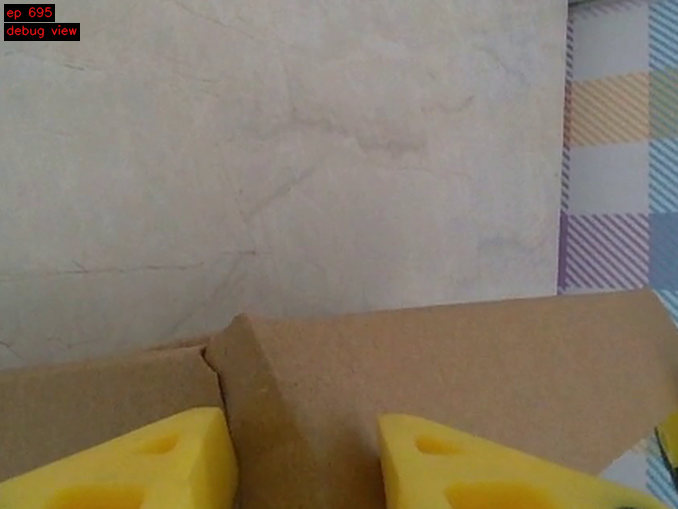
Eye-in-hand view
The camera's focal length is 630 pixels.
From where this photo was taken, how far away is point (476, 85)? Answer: 47.6 centimeters
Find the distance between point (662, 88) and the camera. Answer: 74.7 centimeters
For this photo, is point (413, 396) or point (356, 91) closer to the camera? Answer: point (413, 396)
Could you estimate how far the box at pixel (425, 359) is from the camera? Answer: 12.5 centimeters
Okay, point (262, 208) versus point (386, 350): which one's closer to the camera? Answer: point (386, 350)
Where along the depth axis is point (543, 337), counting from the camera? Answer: 17.7 centimeters
